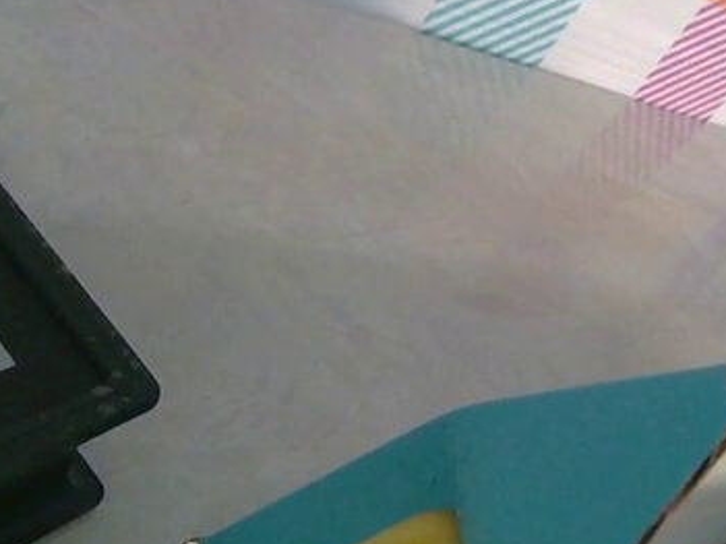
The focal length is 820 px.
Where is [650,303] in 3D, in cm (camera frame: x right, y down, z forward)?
(13.0, 1.4, 35.5)

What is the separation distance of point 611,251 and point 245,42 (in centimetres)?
18.7

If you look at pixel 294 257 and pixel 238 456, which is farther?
pixel 294 257

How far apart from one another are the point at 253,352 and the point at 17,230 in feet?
0.26

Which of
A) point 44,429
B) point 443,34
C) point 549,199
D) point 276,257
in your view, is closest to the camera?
point 44,429

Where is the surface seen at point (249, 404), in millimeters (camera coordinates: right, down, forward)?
(-29, 35, 219)

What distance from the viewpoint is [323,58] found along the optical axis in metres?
0.36

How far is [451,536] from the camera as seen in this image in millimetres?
84

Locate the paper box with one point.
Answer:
(590, 466)

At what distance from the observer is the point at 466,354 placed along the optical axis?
0.27 metres

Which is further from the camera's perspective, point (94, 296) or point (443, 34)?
point (443, 34)

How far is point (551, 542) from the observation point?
0.07 m

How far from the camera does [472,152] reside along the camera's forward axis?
14.50 inches

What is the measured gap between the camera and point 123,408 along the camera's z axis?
15.1cm

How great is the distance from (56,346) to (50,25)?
16.9 centimetres

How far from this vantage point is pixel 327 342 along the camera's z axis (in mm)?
247

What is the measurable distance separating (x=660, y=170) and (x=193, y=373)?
0.34 meters

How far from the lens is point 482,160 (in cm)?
36.8
